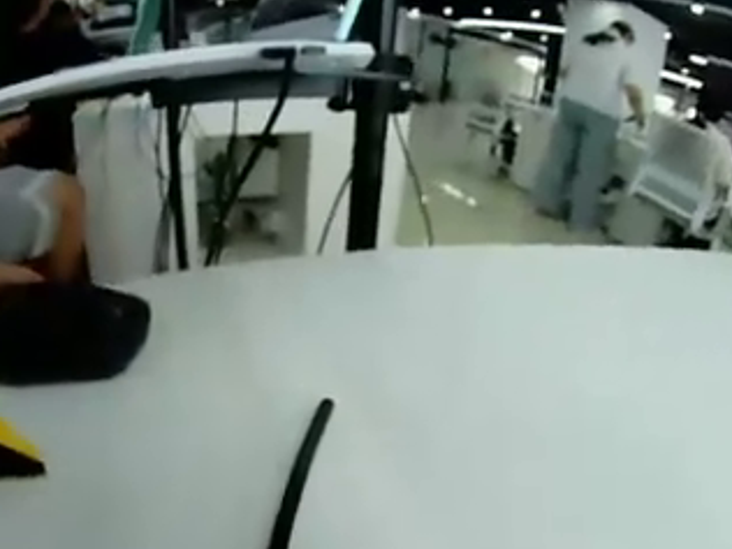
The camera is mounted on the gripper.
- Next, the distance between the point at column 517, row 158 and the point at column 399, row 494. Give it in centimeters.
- Roughly 399.8 cm
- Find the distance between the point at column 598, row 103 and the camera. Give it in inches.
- Roughly 113.4 in
